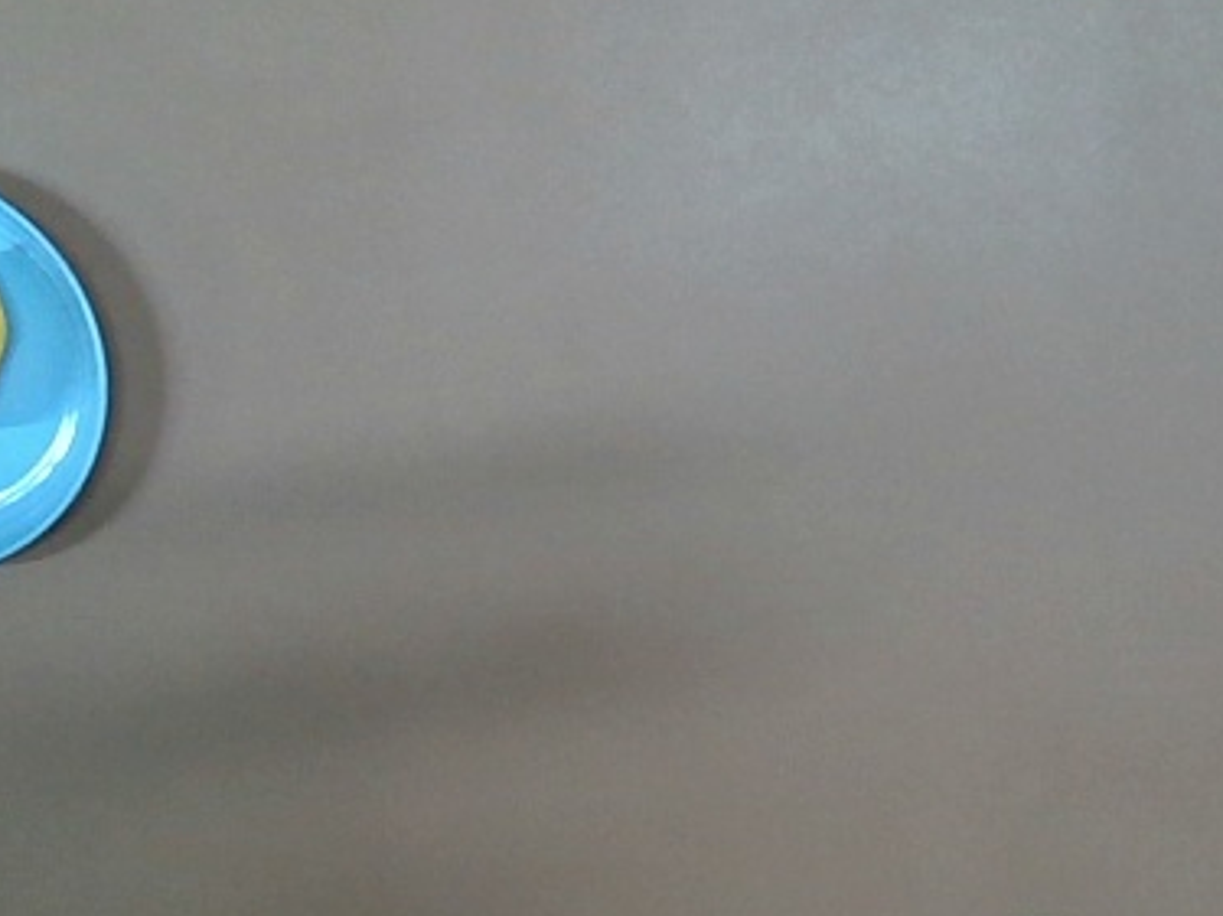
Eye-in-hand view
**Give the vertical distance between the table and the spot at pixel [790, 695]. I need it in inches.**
It's 0.0 in up.

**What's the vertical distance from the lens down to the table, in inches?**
It's 24.4 in up.

